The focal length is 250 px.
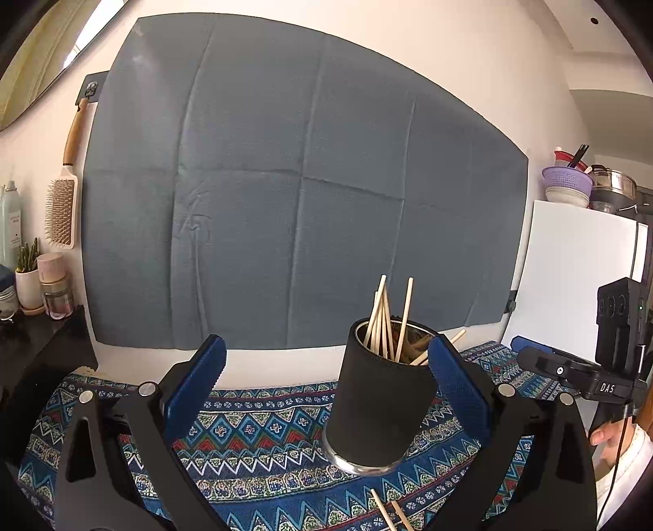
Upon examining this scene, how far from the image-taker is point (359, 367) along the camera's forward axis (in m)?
0.210

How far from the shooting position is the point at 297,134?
1.183 feet

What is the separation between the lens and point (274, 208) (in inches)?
14.84

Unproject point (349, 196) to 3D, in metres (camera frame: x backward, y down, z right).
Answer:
(-0.418, -0.120, 0.040)

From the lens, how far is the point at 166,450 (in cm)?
4.1

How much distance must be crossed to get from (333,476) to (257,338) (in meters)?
0.276

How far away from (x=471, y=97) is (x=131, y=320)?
915 mm

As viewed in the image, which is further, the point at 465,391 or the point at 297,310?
the point at 297,310

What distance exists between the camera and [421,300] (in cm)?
55.0

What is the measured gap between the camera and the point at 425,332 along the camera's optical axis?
0.265 metres

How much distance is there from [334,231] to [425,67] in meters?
0.448

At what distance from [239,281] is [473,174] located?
591mm

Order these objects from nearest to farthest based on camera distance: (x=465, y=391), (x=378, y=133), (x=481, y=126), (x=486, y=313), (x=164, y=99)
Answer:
(x=465, y=391), (x=164, y=99), (x=378, y=133), (x=481, y=126), (x=486, y=313)

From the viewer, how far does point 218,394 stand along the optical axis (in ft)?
0.990

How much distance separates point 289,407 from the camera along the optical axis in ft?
1.017

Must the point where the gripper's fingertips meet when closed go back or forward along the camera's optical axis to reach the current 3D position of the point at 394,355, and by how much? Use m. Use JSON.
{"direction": "forward", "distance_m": 0.129}

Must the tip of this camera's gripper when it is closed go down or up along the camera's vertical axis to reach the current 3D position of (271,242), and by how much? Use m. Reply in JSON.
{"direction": "up", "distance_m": 0.074}

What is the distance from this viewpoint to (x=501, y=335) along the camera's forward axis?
0.800 m

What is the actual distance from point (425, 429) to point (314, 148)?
46.7 cm

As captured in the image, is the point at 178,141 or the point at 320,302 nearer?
the point at 178,141

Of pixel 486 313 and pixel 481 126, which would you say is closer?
pixel 481 126

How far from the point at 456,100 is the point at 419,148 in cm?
20.9

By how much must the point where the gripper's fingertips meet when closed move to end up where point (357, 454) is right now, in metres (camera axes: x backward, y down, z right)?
(-0.086, 0.171, 0.035)

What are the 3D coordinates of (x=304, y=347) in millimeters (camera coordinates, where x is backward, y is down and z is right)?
(-469, 156, -41)

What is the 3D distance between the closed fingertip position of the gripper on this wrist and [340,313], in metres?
0.349

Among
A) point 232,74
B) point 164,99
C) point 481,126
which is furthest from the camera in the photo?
point 481,126

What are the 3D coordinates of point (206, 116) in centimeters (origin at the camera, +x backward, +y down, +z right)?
(-30.0, -22.9, -18.2)
